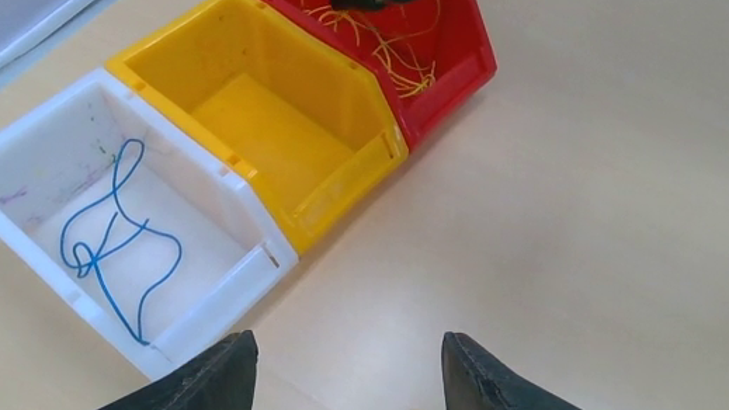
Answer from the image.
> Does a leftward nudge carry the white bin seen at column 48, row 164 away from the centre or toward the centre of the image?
away from the centre
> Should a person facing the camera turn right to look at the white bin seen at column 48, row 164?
yes
